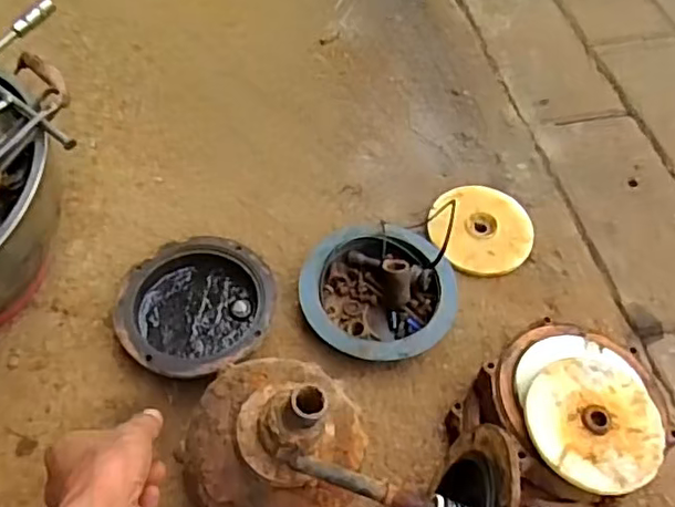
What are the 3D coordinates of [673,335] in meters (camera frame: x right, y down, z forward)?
(0.343, 0.084, 0.670)

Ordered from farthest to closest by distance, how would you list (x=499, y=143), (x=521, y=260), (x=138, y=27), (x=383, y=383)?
(x=138, y=27)
(x=499, y=143)
(x=521, y=260)
(x=383, y=383)

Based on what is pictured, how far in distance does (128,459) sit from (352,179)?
1.422 feet

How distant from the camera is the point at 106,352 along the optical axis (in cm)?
63.8

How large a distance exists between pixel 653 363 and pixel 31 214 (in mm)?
600

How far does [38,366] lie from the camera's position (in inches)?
24.74

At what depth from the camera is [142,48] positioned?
0.90 metres

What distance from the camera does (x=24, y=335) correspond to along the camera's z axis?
0.64 metres

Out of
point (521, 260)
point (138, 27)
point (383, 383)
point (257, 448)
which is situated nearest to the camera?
point (257, 448)

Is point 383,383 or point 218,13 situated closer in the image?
point 383,383

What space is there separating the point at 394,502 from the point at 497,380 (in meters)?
0.14

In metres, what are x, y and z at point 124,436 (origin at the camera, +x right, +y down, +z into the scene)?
(-0.143, 0.123, 0.439)

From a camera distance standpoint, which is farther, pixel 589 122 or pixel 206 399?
pixel 589 122

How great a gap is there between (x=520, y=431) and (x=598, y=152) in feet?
1.40

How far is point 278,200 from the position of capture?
29.47 inches

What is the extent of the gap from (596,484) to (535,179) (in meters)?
0.39

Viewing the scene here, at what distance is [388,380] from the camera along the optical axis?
2.065 feet

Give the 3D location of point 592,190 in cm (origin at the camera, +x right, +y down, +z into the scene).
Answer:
(30.1, -7.4, 77.6)

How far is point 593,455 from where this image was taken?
0.50 m

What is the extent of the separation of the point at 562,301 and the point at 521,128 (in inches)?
9.91

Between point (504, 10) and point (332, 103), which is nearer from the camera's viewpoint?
point (332, 103)

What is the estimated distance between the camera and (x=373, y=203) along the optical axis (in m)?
0.74

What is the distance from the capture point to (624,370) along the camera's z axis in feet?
1.85
